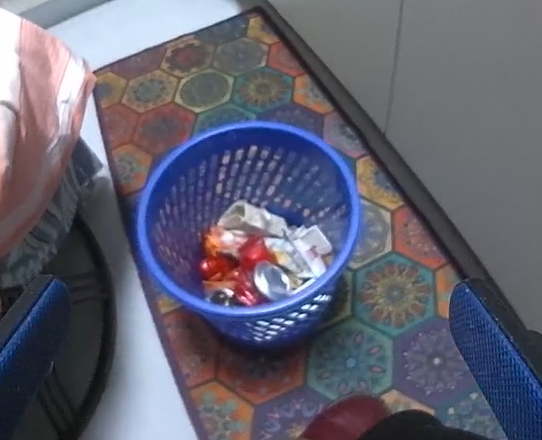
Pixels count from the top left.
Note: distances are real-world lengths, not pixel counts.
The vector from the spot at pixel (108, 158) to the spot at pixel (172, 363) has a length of forty-four centimetres.
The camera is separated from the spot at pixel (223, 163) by fifty-nine centimetres.
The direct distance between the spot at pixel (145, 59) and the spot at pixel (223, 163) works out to fifty-eight centimetres.
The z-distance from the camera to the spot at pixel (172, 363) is sixty-three centimetres.
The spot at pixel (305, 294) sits forty-three centimetres from the camera.
